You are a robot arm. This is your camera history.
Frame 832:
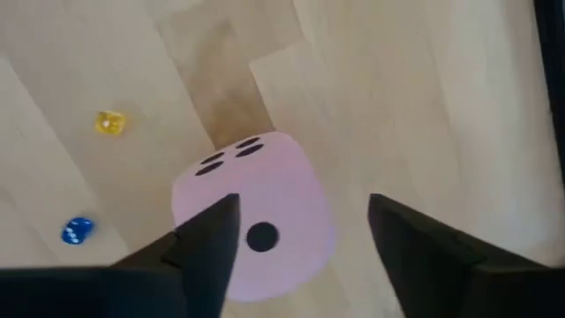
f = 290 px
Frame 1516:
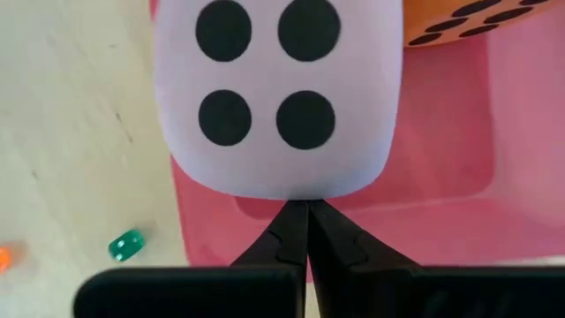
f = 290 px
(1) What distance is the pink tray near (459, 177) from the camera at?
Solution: 184 millimetres from the camera.
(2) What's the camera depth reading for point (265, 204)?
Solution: It's 185 millimetres away.
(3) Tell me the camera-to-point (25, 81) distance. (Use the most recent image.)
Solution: Somewhere near 176 millimetres.
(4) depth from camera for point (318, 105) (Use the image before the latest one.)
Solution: 224 millimetres or so.
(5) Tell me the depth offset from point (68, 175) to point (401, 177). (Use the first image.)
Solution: Point (401, 177) is farther by 48 millimetres.
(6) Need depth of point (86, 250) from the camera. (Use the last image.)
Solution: Around 184 millimetres.
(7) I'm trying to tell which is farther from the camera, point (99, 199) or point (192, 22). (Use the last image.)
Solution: Probably point (99, 199).
